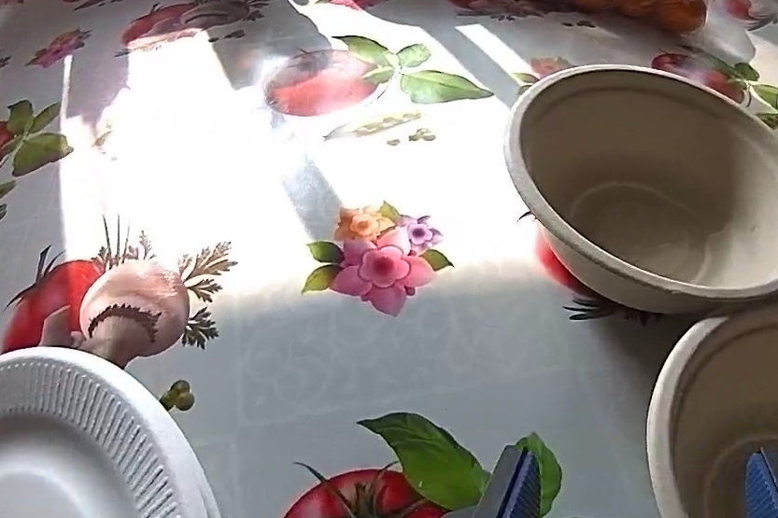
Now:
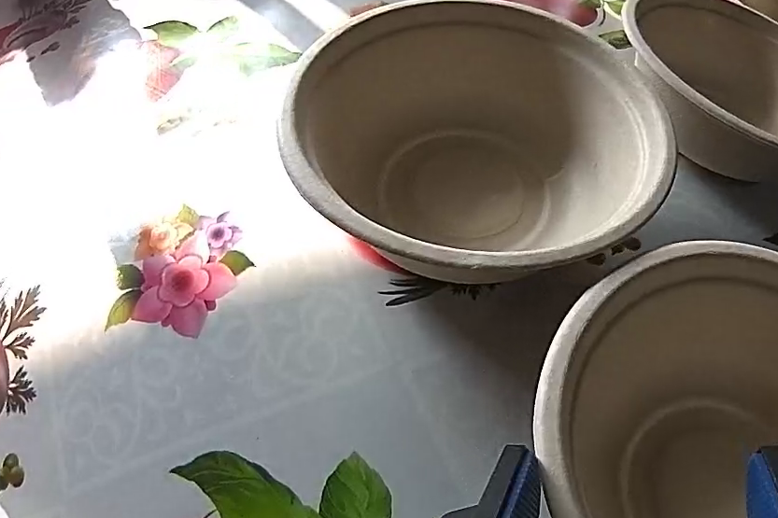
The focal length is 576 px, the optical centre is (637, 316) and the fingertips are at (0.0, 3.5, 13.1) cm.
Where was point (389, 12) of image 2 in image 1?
[592, 72]
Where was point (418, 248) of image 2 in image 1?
[633, 270]
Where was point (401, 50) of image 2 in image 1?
[601, 107]
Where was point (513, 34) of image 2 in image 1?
[695, 110]
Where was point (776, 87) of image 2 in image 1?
out of view
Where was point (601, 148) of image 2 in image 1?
[760, 216]
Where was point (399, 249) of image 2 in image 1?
[618, 269]
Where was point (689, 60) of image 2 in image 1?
out of view
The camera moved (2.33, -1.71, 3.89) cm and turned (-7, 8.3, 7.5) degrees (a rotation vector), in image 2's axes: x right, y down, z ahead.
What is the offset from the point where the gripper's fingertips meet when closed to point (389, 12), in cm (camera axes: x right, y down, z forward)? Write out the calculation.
Same point in image 1: (592, 72)
Lens distortion: too large to triangulate
Estimated depth ≈ 17.7 cm
Right of the camera ≈ -9.2 cm
Down from the camera ≈ -11.2 cm
Offset = (right, down, depth) - fingertips = (-9.2, -11.2, 17.7) - (0.0, 3.5, 13.1) = (-9.2, -14.7, 4.6) cm
If I closed now, would that point be between the fingertips? no
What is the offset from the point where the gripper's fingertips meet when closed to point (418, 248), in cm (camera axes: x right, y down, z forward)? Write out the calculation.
Same point in image 1: (633, 270)
Lens distortion: too large to triangulate
Estimated depth ≈ 13.5 cm
Right of the camera ≈ -5.4 cm
Down from the camera ≈ -1.7 cm
Offset = (right, down, depth) - fingertips = (-5.4, -1.7, 13.5) - (0.0, 3.5, 13.1) = (-5.4, -5.2, 0.4) cm
If I closed now, would that point be between the fingertips? no
